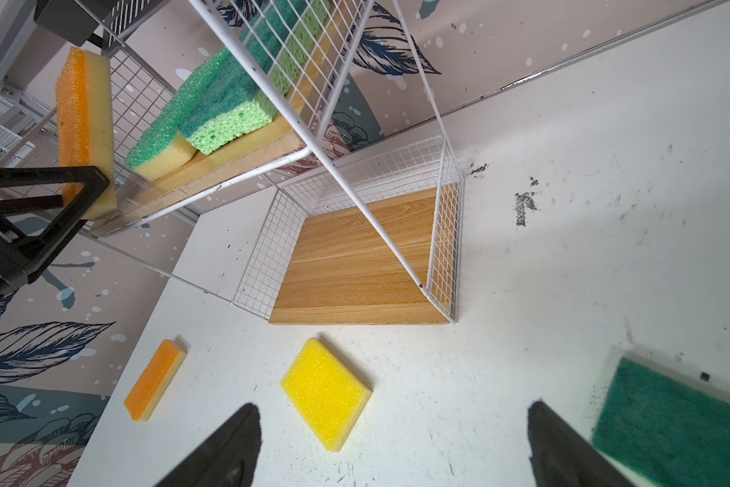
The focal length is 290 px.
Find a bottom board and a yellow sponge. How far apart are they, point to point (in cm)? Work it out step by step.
Bottom board: at (347, 281), depth ≈ 40.8 cm
Yellow sponge: at (327, 393), depth ≈ 33.4 cm
Difference in the image plane ≈ 11.5 cm
Depth difference = 40.8 - 33.4 = 7.4 cm
Total distance = √(difference in the image plane² + depth difference²) = √(11.5² + 7.4²) = 13.7 cm
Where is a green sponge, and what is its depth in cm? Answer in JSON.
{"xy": [720, 457], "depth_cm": 18.0}
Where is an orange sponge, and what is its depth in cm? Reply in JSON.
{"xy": [157, 376], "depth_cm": 51.6}
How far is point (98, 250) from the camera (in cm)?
66.7
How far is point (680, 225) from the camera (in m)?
0.27
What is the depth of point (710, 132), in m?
0.29
